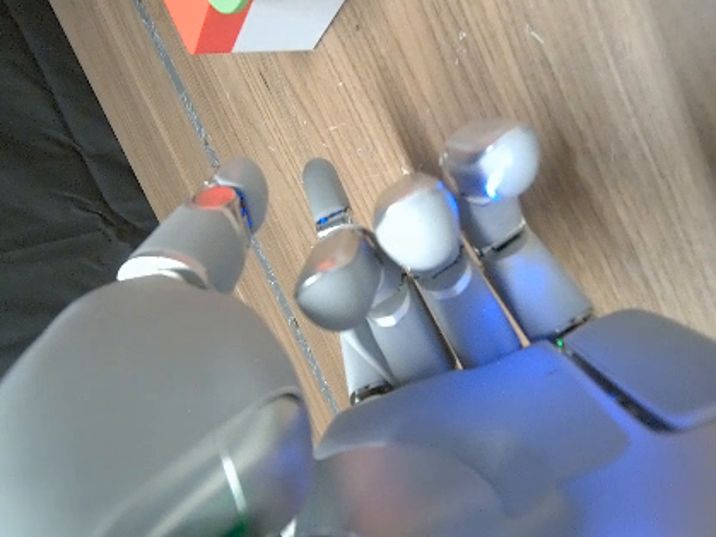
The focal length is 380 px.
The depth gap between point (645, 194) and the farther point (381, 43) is 7 cm.
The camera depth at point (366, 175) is 26 cm.
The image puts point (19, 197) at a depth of 56 cm.
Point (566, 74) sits 15 cm from the camera.
